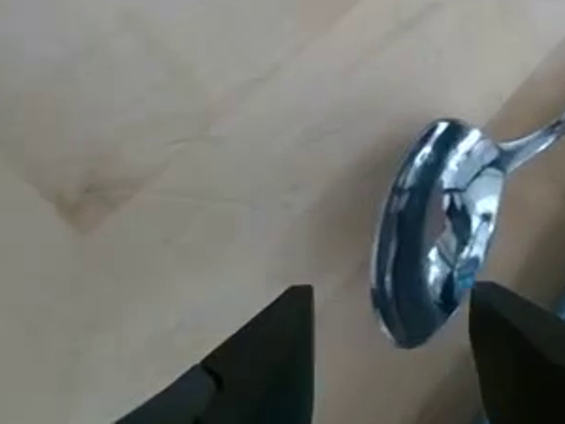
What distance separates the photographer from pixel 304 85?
4.70 inches

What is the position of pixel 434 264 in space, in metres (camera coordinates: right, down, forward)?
(0.029, 0.010, 0.115)

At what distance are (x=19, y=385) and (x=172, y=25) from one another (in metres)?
0.064

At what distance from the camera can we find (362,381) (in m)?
0.136

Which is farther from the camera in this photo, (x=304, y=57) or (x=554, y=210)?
(x=554, y=210)

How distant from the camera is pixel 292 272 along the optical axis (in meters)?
0.124

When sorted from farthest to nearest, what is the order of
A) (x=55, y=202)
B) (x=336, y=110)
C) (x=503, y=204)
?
(x=503, y=204) > (x=336, y=110) > (x=55, y=202)

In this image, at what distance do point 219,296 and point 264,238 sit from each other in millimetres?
14

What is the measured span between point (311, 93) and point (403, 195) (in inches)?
1.08

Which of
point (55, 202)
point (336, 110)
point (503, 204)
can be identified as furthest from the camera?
point (503, 204)

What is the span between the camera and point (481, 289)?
0.332ft

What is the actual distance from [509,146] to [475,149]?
32mm

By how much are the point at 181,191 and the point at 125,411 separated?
40 millimetres

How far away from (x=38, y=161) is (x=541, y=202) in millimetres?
125

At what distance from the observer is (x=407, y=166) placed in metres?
0.116

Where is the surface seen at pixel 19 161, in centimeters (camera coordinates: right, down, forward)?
(-4.0, -0.8, 9.6)

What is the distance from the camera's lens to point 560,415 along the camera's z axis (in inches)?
2.77

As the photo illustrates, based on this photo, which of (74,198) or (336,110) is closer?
(74,198)

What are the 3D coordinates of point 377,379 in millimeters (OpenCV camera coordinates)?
(22, 38, 139)

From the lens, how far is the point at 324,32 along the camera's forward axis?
0.395 ft

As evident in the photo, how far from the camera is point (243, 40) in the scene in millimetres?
112

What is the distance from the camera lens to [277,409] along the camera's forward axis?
0.073 m

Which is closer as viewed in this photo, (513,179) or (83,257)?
(83,257)
